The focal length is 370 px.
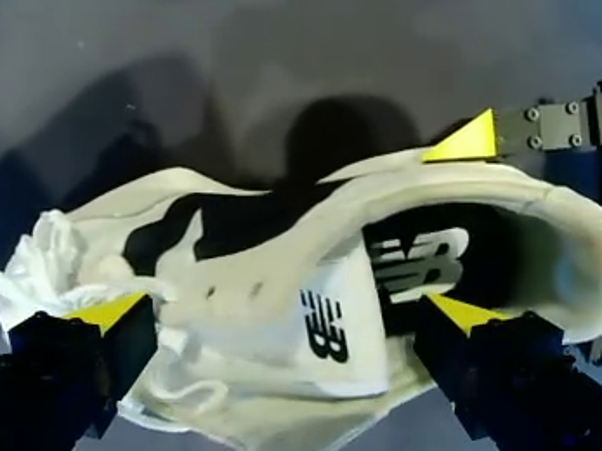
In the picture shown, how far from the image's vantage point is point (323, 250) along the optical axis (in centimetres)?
9.7

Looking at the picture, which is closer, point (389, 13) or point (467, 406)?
point (467, 406)

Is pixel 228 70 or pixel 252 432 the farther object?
pixel 228 70

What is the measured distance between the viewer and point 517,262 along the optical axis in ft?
0.482

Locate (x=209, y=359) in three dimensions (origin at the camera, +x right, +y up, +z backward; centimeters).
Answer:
(-2.9, -4.5, -11.2)

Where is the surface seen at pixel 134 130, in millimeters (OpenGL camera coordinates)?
(-94, 51, -187)

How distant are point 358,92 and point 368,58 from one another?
0.80 inches

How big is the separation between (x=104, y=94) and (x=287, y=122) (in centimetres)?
11.1

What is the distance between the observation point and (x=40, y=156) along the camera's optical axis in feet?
0.627

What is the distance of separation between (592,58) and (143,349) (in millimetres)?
293

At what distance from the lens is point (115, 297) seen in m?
0.105

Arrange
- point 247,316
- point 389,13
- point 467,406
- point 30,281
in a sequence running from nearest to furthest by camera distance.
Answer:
point 467,406, point 247,316, point 30,281, point 389,13

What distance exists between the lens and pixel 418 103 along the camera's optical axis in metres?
0.181

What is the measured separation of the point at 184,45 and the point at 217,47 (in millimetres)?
20

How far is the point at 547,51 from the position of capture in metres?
0.172

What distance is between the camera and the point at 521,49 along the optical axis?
0.568ft

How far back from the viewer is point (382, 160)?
0.598 feet

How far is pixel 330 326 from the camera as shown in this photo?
0.337 ft

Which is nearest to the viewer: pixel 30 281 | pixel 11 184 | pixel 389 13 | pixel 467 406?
pixel 467 406

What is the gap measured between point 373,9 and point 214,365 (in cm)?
18.7

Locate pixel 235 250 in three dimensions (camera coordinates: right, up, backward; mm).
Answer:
(-20, -8, -109)

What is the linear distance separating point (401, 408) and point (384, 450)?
40mm

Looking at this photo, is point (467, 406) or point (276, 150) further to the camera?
point (276, 150)
